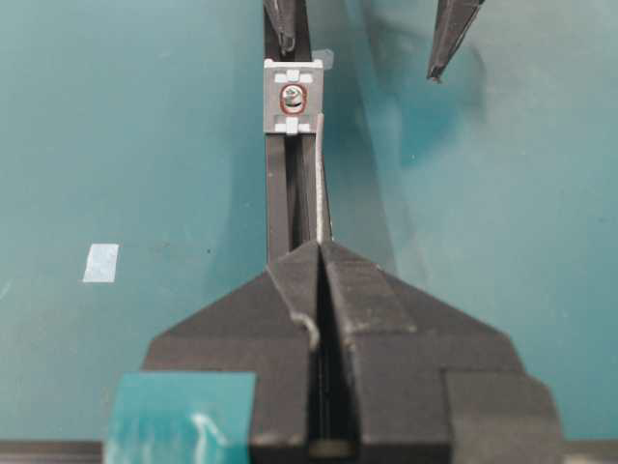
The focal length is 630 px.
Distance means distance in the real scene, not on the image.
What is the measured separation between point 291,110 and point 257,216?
0.157ft

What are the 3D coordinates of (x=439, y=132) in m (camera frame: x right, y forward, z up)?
(0.059, 0.278, 0.048)

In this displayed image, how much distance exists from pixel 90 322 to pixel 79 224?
0.04 meters

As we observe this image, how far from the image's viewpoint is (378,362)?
0.08m

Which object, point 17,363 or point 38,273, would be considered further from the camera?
point 38,273

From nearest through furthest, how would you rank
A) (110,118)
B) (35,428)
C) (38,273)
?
(35,428) → (38,273) → (110,118)

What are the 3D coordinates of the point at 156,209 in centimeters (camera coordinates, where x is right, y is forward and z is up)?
(-5.7, 24.0, 1.2)

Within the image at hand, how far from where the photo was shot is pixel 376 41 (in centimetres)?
32.4

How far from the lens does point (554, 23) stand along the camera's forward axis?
1.122 feet

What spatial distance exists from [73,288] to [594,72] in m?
0.26

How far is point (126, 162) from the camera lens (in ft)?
0.84

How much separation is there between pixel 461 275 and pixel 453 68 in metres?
0.13

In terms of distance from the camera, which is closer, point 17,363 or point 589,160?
point 17,363

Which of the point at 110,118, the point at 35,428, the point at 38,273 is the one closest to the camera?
the point at 35,428

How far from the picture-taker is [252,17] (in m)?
0.33

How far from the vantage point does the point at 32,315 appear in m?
0.21

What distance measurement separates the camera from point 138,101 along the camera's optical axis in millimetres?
283

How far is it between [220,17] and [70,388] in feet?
0.71

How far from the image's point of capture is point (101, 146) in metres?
0.26

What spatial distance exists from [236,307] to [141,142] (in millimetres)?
186

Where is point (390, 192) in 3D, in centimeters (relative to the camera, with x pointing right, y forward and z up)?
(3.4, 25.2, 1.9)

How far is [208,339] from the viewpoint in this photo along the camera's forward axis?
0.08 meters
